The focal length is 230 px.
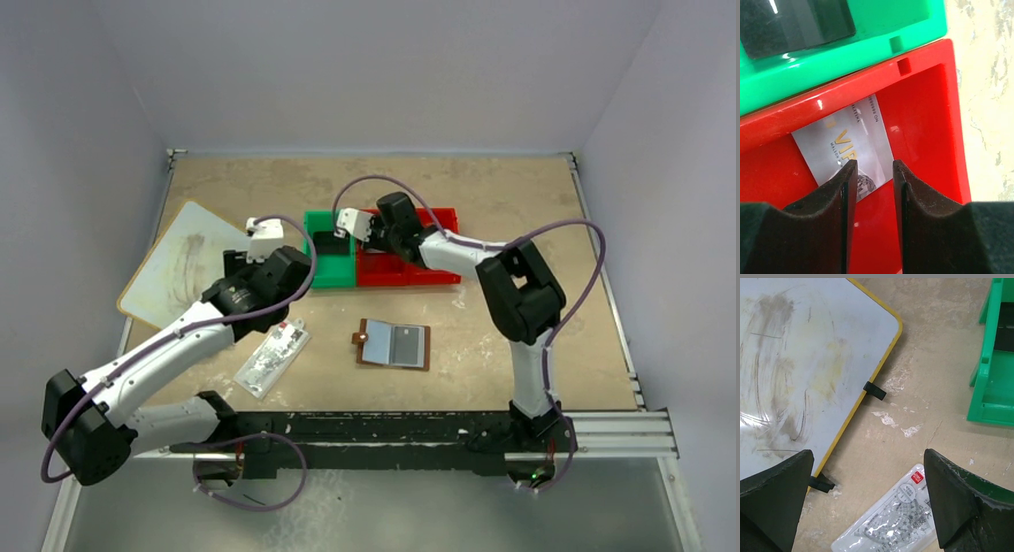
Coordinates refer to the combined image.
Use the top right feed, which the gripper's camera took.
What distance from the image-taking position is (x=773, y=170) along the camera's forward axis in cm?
14.9

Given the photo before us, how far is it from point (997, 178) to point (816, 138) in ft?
0.967

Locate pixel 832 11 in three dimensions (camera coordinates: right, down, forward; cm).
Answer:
(-2.9, -8.0, 14.3)

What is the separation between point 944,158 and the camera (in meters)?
0.146

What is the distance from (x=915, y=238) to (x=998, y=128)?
298 millimetres

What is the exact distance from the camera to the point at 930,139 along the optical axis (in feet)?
0.486

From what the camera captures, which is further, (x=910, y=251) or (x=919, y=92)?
(x=919, y=92)

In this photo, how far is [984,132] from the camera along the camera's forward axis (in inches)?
11.54

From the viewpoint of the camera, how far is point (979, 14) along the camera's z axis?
242 millimetres

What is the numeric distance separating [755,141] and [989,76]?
28.0 centimetres

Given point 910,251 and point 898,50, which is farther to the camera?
point 898,50

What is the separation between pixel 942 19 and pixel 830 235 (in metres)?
0.106

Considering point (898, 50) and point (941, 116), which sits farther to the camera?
point (941, 116)

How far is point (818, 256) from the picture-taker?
6.0 cm

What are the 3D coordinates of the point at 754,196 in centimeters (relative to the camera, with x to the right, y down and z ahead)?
(-8.1, 3.9, 14.6)

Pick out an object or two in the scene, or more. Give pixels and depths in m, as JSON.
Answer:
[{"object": "red bin", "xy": [930, 114], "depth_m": 0.137}, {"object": "green bin", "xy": [833, 63], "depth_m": 0.082}, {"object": "grey card", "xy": [844, 143], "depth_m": 0.171}]

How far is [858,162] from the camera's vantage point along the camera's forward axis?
181 mm

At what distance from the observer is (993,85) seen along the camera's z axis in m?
0.283
